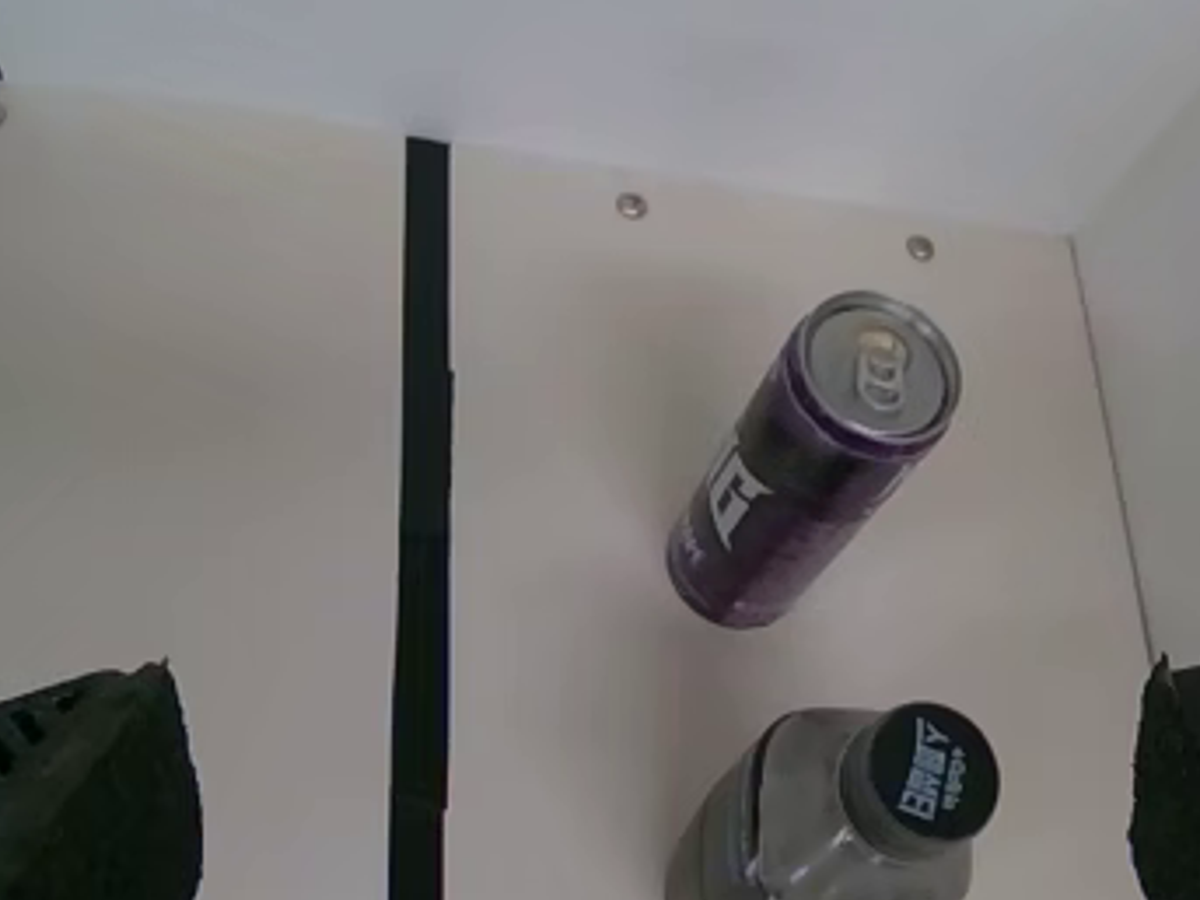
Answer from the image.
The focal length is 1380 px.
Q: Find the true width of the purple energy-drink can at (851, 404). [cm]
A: Side to side, the width of the purple energy-drink can at (851, 404) is about 5.1 centimeters.
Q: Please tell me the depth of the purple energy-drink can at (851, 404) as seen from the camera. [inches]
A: Relative to the camera, the purple energy-drink can at (851, 404) sits at a depth of 16.4 inches.
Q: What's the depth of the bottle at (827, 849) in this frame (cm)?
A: The bottle at (827, 849) has a depth from the camera of 37.8 centimeters.
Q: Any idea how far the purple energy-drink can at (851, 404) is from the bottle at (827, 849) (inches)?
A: The distance from the purple energy-drink can at (851, 404) to the bottle at (827, 849) is 5.3 inches.
